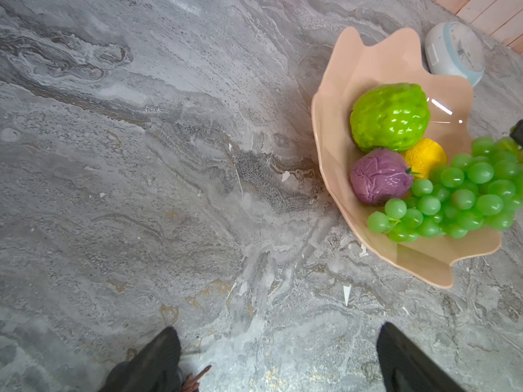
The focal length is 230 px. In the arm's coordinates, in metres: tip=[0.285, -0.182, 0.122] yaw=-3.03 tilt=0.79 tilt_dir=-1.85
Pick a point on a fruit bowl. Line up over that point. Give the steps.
Fruit bowl: pixel (362, 66)
Spot straight below the gripper: (229, 303)
Offset right in the picture ~ 0.125 m
Offset up in the picture ~ 0.228 m
Picture right, in the arm's axes = (cos(yaw), sin(yaw)) = (cos(-3.03), sin(-3.03)) = (-0.994, -0.111)
Picture up, in the arm's axes = (-sin(yaw), cos(yaw)) = (0.111, -0.994)
Move = offset right * picture right + offset up * picture up = 0.125 * (-0.994, -0.111) + 0.228 * (0.111, -0.994) = (-0.099, -0.241) m
New position = tip + move = (0.285, -0.182) + (-0.099, -0.241) = (0.186, -0.423) m
Distance to move = sqrt((-0.099)**2 + (-0.241)**2) = 0.261 m
Lined up before moving (within 0.02 m)? 0.261 >= 0.02, so no
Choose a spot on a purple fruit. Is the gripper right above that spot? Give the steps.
Purple fruit: pixel (380, 177)
Spot straight below the gripper: (229, 303)
Offset right in the picture ~ 0.131 m
Offset up in the picture ~ 0.106 m
Picture right, in the arm's axes = (cos(yaw), sin(yaw)) = (cos(-3.03), sin(-3.03)) = (-0.994, -0.111)
Picture up, in the arm's axes = (-sin(yaw), cos(yaw)) = (0.111, -0.994)
Move = offset right * picture right + offset up * picture up = 0.131 * (-0.994, -0.111) + 0.106 * (0.111, -0.994) = (-0.118, -0.120) m
New position = tip + move = (0.285, -0.182) + (-0.118, -0.120) = (0.167, -0.302) m
Distance to move = sqrt((-0.118)**2 + (-0.120)**2) = 0.168 m
Lined up (within 0.02 m)? 0.168 >= 0.02, so no
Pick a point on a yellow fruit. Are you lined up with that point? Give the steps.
Yellow fruit: pixel (424, 156)
Spot straight below the gripper: (229, 303)
Offset right in the picture ~ 0.192 m
Offset up in the picture ~ 0.135 m
Picture right, in the arm's axes = (cos(yaw), sin(yaw)) = (cos(-3.03), sin(-3.03)) = (-0.994, -0.111)
Picture up, in the arm's axes = (-sin(yaw), cos(yaw)) = (0.111, -0.994)
Move = offset right * picture right + offset up * picture up = 0.192 * (-0.994, -0.111) + 0.135 * (0.111, -0.994) = (-0.176, -0.156) m
New position = tip + move = (0.285, -0.182) + (-0.176, -0.156) = (0.109, -0.338) m
Distance to move = sqrt((-0.176)**2 + (-0.156)**2) = 0.235 m
Lined up (within 0.02 m)? 0.235 >= 0.02, so no
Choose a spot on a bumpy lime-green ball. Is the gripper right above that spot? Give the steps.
Bumpy lime-green ball: pixel (391, 115)
Spot straight below the gripper: (229, 303)
Offset right in the picture ~ 0.130 m
Offset up in the picture ~ 0.157 m
Picture right, in the arm's axes = (cos(yaw), sin(yaw)) = (cos(-3.03), sin(-3.03)) = (-0.994, -0.111)
Picture up, in the arm's axes = (-sin(yaw), cos(yaw)) = (0.111, -0.994)
Move = offset right * picture right + offset up * picture up = 0.130 * (-0.994, -0.111) + 0.157 * (0.111, -0.994) = (-0.112, -0.170) m
New position = tip + move = (0.285, -0.182) + (-0.112, -0.170) = (0.173, -0.352) m
Distance to move = sqrt((-0.112)**2 + (-0.170)**2) = 0.204 m
Lined up (within 0.02 m)? 0.204 >= 0.02, so no
